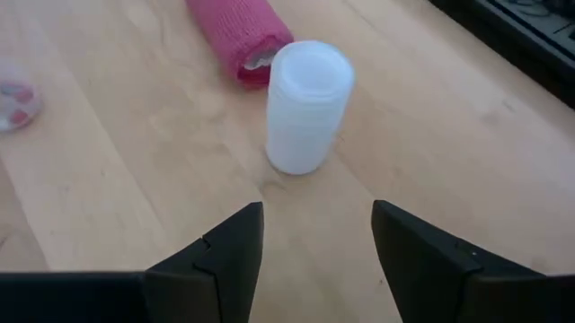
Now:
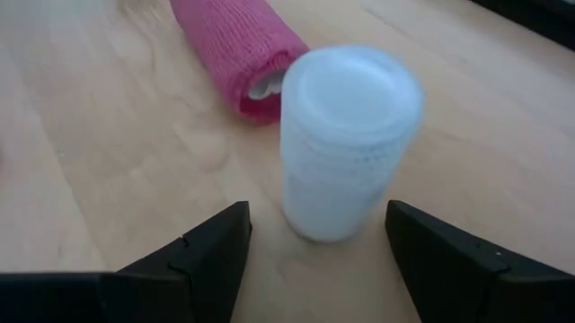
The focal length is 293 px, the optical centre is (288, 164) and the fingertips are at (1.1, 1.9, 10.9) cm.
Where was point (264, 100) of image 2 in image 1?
[255, 71]
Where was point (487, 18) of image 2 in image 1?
[437, 18]
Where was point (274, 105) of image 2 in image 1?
[263, 75]
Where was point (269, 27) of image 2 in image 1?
[263, 15]
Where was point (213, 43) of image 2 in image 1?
[218, 24]
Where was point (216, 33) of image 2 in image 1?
[222, 16]
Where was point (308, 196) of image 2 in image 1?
[285, 141]
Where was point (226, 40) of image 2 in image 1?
[229, 23]
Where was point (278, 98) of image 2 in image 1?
[267, 71]
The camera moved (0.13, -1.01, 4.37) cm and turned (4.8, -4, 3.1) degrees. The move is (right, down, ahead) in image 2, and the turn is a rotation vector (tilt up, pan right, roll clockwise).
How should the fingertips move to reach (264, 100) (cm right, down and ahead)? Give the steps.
Match in image 1: (255, 71)
Lens distortion: small
Without the rotation = (255, 71) rotated by (-4.8, 4, -3.1) degrees = (272, 99)
Parallax in x = 272 - 264 = 8 px, too small to triangulate
Depth by eye ≈ 12.7 cm
Right of the camera = (x - centre x) · depth / focal length = (264 - 288) · 12.7 / 293 = -1.0 cm
Down from the camera = (y - centre y) · depth / focal length = (100 - 164) · 12.7 / 293 = -2.8 cm
From the fingertips = (right, down, depth) - fingertips = (-1.0, -2.8, 12.7) - (1.1, 1.9, 10.9) = (-2.1, -4.7, 1.8) cm
If I closed now, would that point be between the fingertips? no
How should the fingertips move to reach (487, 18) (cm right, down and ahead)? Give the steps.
Match in image 1: (437, 18)
Lens distortion: small
Without the rotation = (437, 18) rotated by (-4.8, 4, -3.1) degrees = (450, 34)
Parallax in x = 450 - 487 = -37 px
Pixels from centre = 450 - 288 = 162 px
Depth = (focal length · move right - pixels from centre · move ahead) / parallax = (293 · 0.13 - 162 · 4.37) / (-37) = (38.09 - 707.94) / (-37) = -669.85 / (-37) = 18.1 cm
Right of the camera ≈ 12.5 cm
Down from the camera ≈ -9.2 cm
From the fingertips = (right, down, depth) - fingertips = (12.5, -9.2, 18.1) - (1.1, 1.9, 10.9) = (11.4, -11.1, 7.2) cm
If I closed now, would that point be between the fingertips? no
